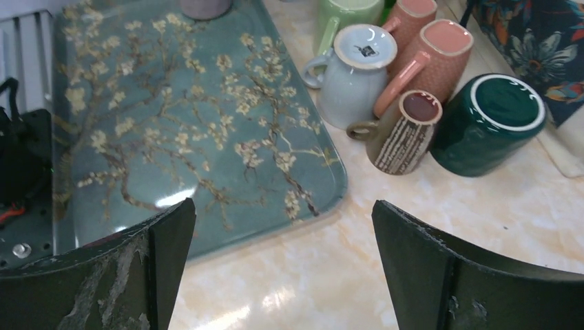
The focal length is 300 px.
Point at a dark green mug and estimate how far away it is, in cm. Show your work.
Position in the image: (493, 117)
Opposite edges: (456, 96), (513, 153)
Apparent size = √((513 - 456)² + (153 - 96)²) = 81 px
Physical size ≈ 8.0 cm
Distance from the camera = focal length · physical size / apparent size = 300 · 8.0 / 81 = 29.6 cm
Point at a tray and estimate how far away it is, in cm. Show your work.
Position in the image: (187, 119)
Opposite edges: (54, 128), (324, 128)
Apparent size = 324 - 54 = 270 px
Physical size ≈ 32.8 cm
Distance from the camera = focal length · physical size / apparent size = 300 · 32.8 / 270 = 36.4 cm
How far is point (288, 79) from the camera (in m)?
0.404
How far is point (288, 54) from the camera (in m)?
0.410
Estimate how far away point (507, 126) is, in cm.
27.7
